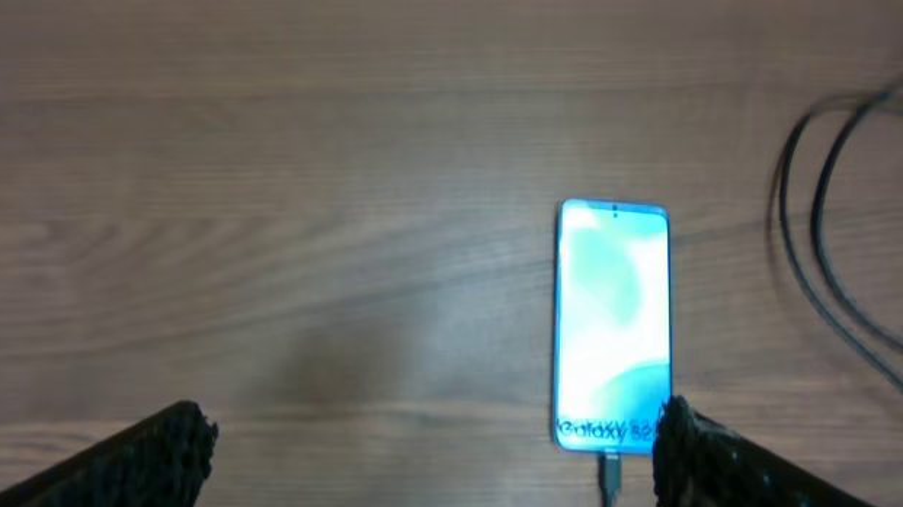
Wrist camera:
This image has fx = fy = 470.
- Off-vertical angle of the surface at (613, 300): 89°
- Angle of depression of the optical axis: 78°
